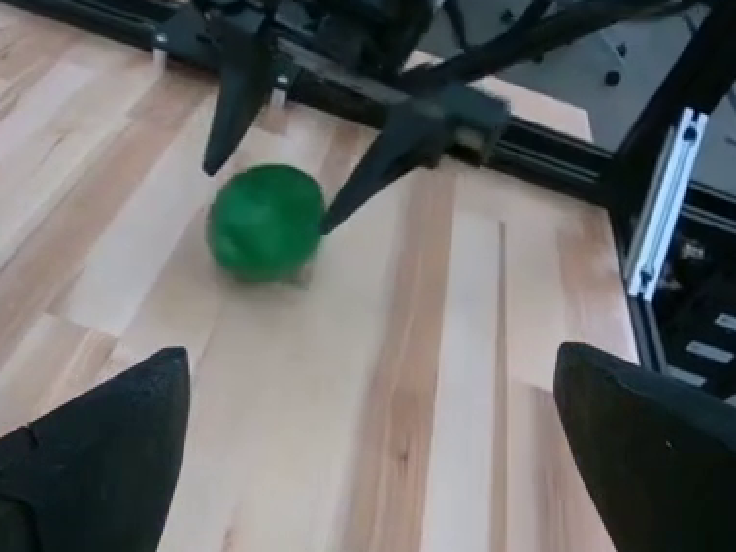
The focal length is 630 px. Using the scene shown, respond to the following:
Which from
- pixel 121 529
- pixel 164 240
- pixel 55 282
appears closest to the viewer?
pixel 121 529

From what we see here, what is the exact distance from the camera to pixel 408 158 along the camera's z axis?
12.92 inches

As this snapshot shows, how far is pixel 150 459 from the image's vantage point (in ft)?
0.281

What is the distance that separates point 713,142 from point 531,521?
3067 mm

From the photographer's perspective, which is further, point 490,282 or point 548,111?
point 548,111

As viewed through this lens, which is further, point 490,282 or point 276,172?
point 490,282

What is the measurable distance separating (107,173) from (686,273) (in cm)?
52.0

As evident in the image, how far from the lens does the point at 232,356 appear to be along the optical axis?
0.344 metres

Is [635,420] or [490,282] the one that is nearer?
[635,420]

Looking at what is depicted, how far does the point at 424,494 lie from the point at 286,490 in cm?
7.2

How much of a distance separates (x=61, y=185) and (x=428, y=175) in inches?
11.24

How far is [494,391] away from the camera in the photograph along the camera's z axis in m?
0.386

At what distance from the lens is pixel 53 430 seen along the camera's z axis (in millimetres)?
71

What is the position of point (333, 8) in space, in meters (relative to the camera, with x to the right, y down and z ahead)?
(-0.018, -0.133, 0.310)

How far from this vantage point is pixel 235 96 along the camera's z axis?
0.327m

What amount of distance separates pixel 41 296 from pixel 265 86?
170mm

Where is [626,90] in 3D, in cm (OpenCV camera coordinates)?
(118.1, -85.6, 297.8)

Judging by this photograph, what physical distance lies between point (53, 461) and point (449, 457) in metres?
0.300

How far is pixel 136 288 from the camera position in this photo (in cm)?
35.5

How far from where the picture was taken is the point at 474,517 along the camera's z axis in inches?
12.72

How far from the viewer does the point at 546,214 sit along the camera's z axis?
543 mm

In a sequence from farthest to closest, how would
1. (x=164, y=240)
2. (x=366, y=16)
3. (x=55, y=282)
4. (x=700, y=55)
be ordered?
(x=700, y=55)
(x=164, y=240)
(x=55, y=282)
(x=366, y=16)

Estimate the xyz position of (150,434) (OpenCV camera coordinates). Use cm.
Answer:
(-3.0, 2.2, 8.5)
